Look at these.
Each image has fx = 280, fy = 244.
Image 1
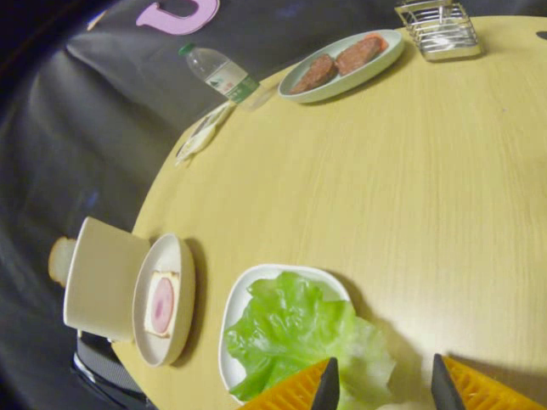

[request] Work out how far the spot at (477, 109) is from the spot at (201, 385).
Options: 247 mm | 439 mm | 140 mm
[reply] 439 mm
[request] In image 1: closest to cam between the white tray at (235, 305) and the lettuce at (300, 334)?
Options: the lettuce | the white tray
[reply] the lettuce
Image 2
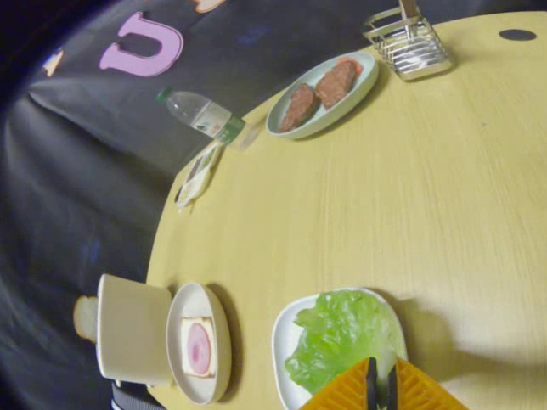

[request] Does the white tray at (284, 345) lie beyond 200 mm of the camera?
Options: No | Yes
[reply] Yes
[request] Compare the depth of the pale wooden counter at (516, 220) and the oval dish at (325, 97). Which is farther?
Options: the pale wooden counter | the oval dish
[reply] the oval dish
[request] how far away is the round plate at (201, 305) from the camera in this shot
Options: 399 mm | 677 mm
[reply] 399 mm
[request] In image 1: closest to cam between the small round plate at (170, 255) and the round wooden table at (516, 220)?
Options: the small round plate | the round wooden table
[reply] the round wooden table
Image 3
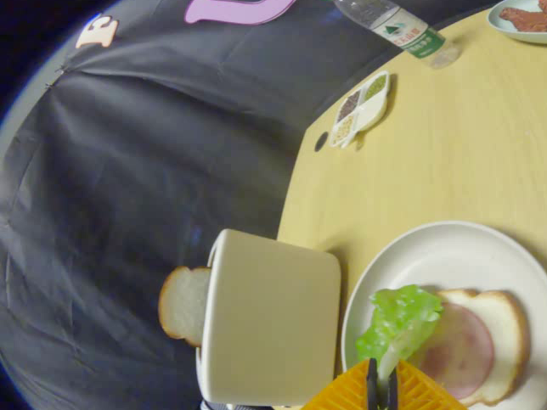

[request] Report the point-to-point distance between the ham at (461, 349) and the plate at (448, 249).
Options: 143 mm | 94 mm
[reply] 94 mm
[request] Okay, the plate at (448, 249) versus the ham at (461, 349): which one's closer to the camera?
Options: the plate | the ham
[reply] the ham
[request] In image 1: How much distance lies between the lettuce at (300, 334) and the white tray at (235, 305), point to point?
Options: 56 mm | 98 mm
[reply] 98 mm
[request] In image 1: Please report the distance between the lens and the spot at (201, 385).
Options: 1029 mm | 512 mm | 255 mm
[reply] 255 mm
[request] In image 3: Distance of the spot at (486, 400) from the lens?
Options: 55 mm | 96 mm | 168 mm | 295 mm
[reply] 96 mm
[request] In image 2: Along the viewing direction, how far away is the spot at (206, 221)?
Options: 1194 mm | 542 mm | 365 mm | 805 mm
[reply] 542 mm
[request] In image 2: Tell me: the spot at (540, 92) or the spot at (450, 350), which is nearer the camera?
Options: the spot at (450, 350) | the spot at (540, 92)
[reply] the spot at (450, 350)
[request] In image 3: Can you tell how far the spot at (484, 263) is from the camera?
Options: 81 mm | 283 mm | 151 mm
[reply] 151 mm
